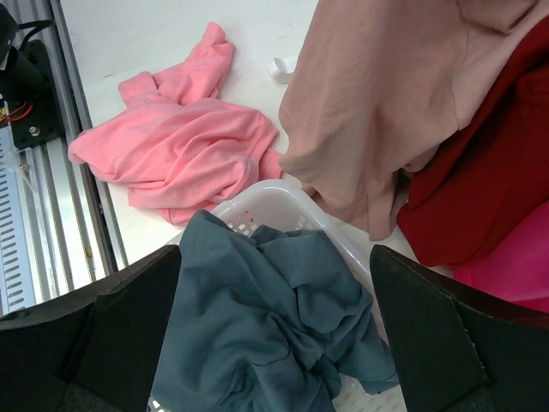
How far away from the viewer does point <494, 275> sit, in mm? Roughly 267 millimeters from the viewpoint.
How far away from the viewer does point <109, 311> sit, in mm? Roughly 88 millimeters from the viewpoint.
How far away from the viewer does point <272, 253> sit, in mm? Roughly 287 millimeters from the viewpoint.
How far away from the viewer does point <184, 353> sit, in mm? Roughly 261 millimeters from the viewpoint.
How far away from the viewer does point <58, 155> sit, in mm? Roughly 478 millimeters from the viewpoint.
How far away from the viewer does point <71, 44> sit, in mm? Roughly 557 millimeters from the viewpoint.
